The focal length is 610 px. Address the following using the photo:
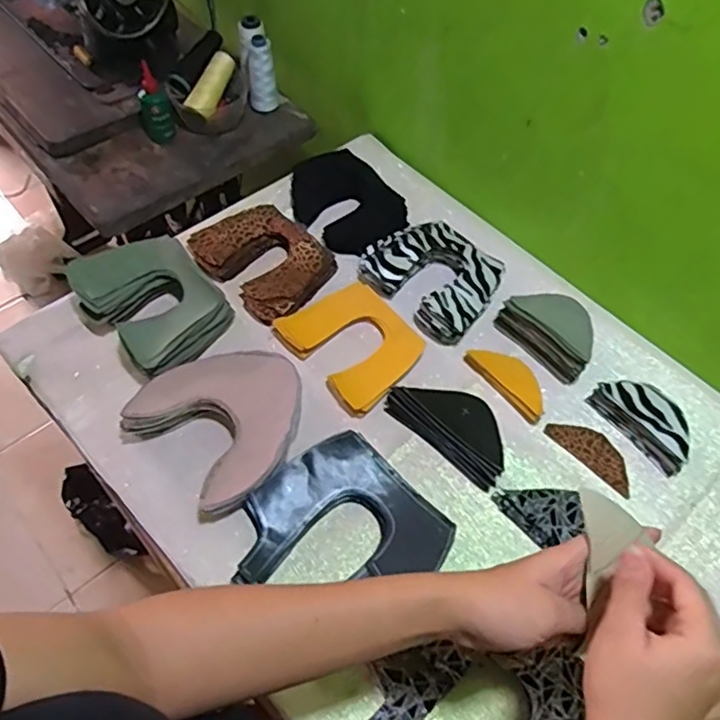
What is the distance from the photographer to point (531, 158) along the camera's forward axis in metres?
0.75

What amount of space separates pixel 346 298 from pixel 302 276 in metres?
0.07

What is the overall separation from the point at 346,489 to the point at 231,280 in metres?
0.34

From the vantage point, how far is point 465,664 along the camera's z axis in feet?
1.76

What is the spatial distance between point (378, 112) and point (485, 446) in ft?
1.88

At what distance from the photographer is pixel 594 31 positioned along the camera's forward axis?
2.027ft

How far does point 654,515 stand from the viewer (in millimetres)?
648

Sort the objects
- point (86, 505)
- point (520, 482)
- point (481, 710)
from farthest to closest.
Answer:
point (86, 505)
point (520, 482)
point (481, 710)

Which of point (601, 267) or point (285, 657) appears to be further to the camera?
point (601, 267)

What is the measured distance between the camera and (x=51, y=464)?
1.46 m

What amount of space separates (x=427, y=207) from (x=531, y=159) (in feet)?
0.63

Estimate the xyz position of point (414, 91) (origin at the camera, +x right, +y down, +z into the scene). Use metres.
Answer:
(0.078, -0.386, 0.877)

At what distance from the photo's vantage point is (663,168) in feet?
2.14

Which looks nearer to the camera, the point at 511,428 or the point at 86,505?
the point at 511,428

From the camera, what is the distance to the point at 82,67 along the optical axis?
1022mm

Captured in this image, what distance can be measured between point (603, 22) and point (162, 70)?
2.396 ft

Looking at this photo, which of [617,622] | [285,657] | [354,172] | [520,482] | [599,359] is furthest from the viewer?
[354,172]

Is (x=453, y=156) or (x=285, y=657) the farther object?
(x=453, y=156)

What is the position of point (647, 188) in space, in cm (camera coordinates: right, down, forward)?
(31.7, -18.9, 67.4)

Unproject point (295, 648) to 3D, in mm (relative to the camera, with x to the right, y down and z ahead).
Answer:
(-39, 176, 374)

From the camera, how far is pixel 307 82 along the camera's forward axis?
1.03 meters

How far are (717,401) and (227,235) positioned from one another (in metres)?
0.64

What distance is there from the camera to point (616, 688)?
323 millimetres
